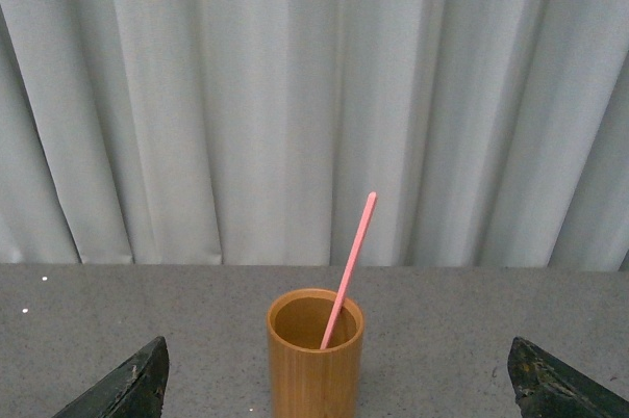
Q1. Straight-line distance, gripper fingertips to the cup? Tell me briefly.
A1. Roughly 0.243 m.

